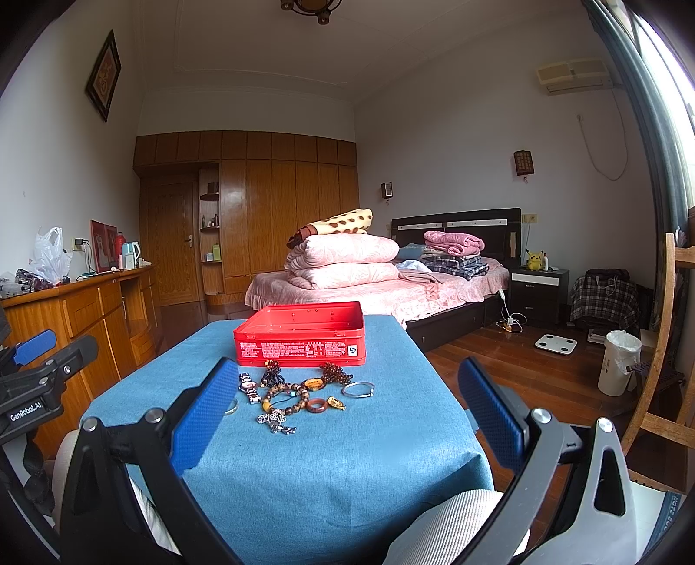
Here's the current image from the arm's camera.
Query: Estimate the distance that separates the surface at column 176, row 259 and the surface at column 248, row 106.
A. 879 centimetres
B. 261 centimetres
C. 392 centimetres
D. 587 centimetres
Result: B
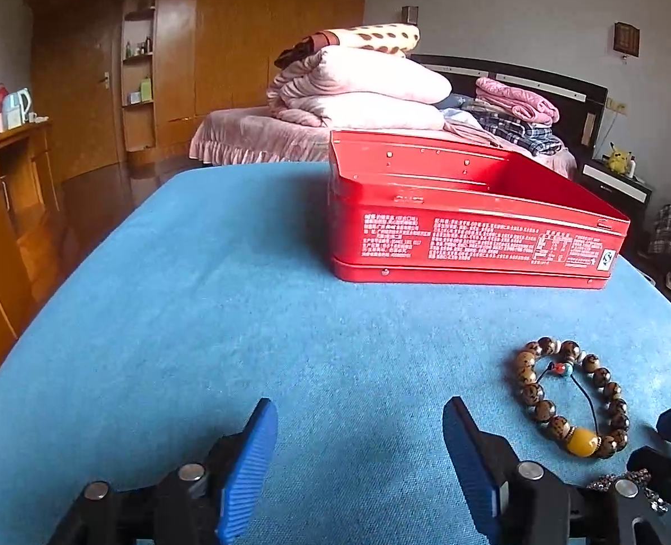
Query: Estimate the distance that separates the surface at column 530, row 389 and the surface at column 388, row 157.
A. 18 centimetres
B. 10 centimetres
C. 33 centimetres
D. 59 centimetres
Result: C
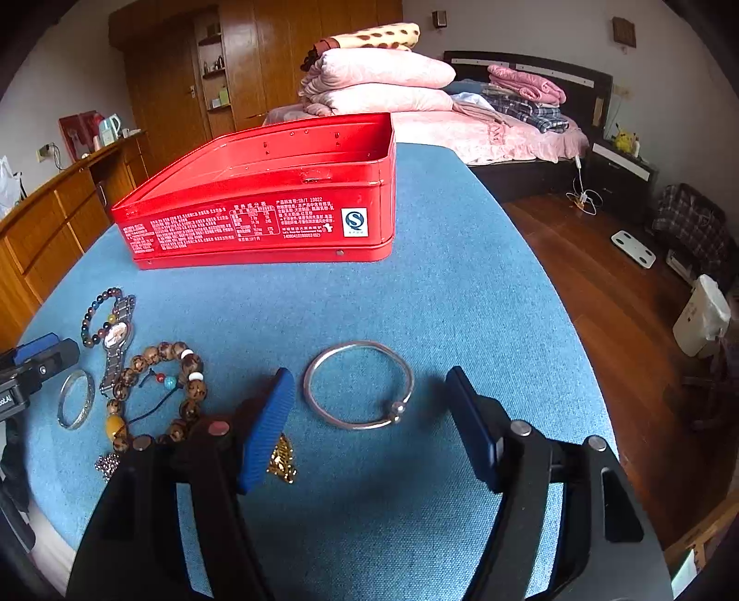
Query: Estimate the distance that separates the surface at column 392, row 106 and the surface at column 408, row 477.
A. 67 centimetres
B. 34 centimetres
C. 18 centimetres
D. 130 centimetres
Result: D
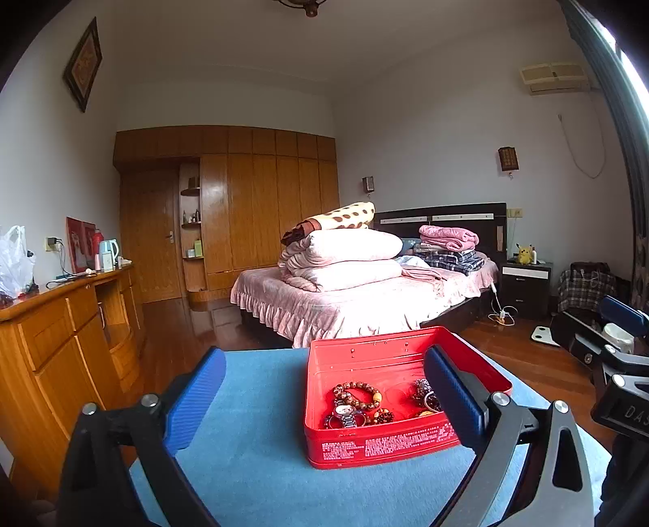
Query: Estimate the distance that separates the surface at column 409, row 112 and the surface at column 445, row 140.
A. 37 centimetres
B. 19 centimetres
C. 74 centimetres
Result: C
